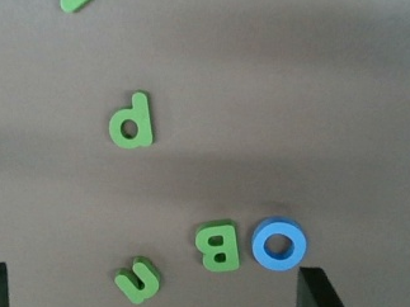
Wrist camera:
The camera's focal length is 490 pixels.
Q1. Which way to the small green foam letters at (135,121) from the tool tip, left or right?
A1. I'd say left.

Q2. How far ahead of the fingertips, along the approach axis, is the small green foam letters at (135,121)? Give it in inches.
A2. Looks like 4.9 inches.

